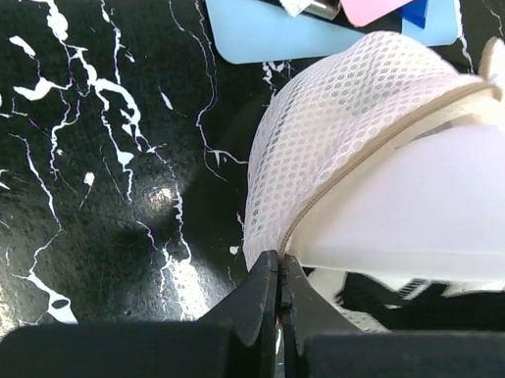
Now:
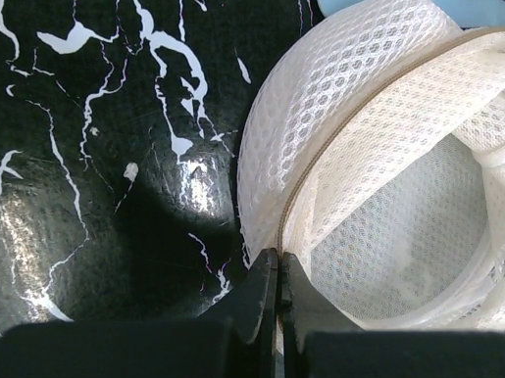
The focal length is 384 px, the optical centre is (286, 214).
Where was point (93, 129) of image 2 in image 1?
[59, 151]
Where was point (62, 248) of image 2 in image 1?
[42, 237]
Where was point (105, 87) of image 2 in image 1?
[65, 121]
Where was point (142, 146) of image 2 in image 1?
[96, 160]
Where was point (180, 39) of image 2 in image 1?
[117, 83]
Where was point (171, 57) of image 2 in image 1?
[111, 96]
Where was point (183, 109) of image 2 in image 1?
[124, 131]
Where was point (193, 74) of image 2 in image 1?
[129, 107]
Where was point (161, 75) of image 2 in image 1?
[105, 109]
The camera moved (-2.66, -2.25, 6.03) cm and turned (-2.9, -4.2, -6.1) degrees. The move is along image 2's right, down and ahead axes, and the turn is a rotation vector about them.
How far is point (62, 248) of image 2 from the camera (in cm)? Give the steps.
Same point in image 1: (42, 237)
Lens distortion: small
Corrected for the turn = (42, 237) rotated by (2.9, 4.2, 6.1) degrees = (80, 194)
Shift in y = 194 - 248 = -54 px
Pixels from centre = 194 - 214 = -20 px
Depth = (focal length * move down - pixels from centre * move ahead) / shift = (384 * (-2.25) - (-20) * 6.03) / (-54) = (-864 - (-120.6)) / (-54) = -743.4 / (-54) = 13.8 cm
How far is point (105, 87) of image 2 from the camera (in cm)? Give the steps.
Same point in image 1: (65, 121)
Lens distortion: small
Corrected for the turn = (65, 121) rotated by (2.9, 4.2, 6.1) degrees = (110, 83)
Shift in x = 110 - 105 = 5 px, too small to triangulate
Depth by eye ~ 13.4 cm
